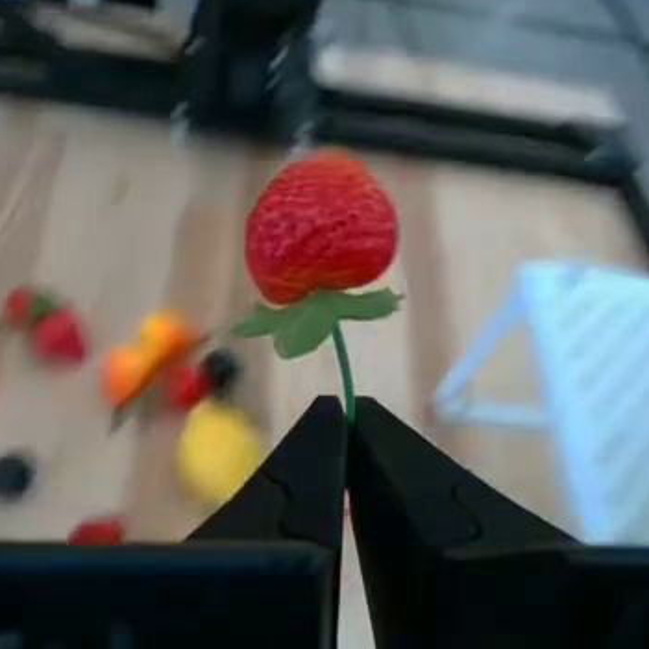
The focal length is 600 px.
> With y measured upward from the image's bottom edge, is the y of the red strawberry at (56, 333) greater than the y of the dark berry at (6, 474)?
yes
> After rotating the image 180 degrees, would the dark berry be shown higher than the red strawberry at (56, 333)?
yes
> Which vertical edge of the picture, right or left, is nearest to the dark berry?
left
